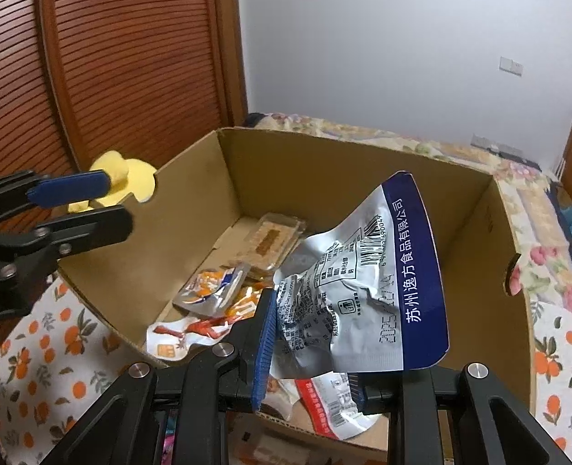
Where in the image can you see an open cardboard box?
(337, 176)

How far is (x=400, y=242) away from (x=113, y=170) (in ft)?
2.213

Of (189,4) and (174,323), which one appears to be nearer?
(174,323)

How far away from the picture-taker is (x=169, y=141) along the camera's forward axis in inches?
37.43

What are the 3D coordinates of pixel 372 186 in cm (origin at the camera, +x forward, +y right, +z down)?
(27.3, 8.7, -4.6)

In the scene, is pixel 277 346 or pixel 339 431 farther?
pixel 339 431

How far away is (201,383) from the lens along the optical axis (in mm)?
66

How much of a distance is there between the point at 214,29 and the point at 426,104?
4.712ft

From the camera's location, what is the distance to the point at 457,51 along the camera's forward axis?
1.255m

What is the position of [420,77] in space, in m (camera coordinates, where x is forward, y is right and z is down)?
(1.498, 0.872, -1.029)

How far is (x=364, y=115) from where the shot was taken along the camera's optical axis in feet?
6.135

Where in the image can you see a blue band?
(421, 286)

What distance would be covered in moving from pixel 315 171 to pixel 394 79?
1759 millimetres

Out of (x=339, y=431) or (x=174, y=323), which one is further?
(x=174, y=323)

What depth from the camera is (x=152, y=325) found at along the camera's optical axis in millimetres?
245

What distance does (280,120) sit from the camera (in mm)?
1200

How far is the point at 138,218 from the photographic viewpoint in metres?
0.230

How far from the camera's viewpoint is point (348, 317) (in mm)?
80
